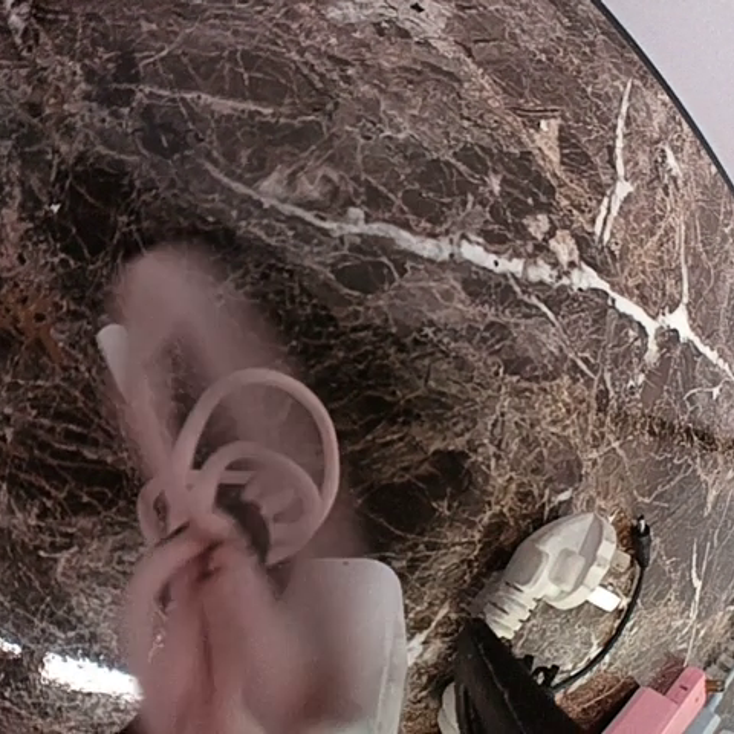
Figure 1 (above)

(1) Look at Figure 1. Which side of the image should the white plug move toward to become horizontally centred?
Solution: Left.
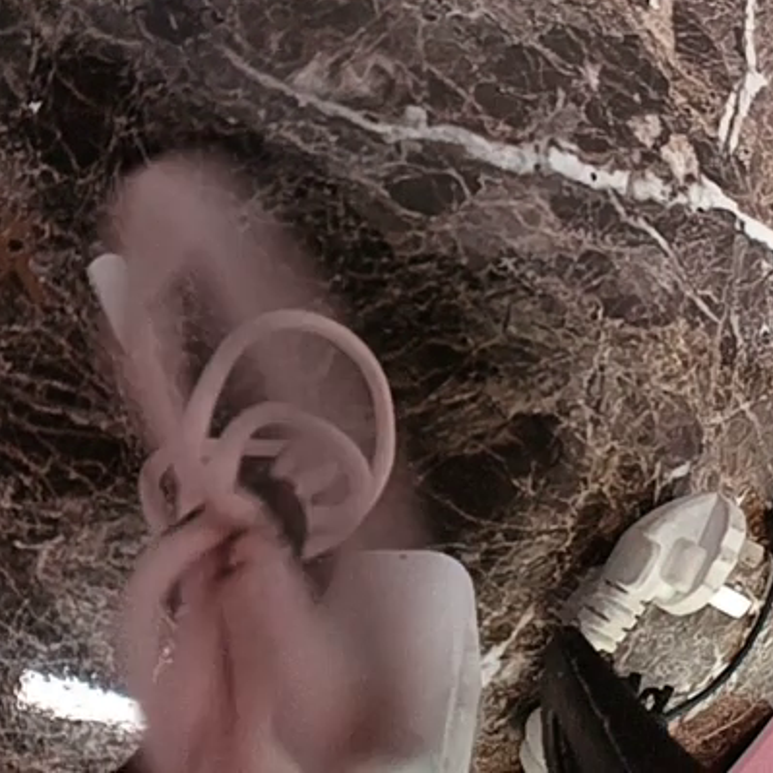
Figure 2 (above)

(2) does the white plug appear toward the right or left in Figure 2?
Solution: Right.
